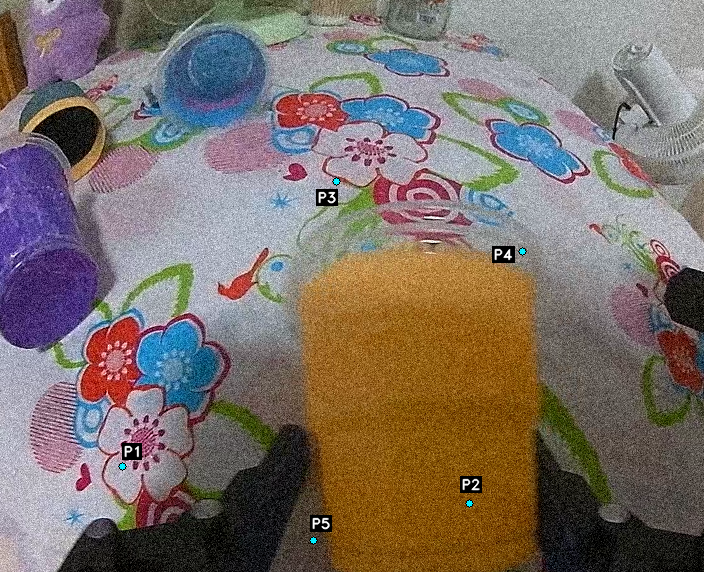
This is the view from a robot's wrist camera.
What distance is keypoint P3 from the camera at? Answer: 21 cm
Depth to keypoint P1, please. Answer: 11 cm
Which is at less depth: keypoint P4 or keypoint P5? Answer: keypoint P5
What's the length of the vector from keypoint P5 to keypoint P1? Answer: 7 cm
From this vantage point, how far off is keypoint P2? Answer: 7 cm
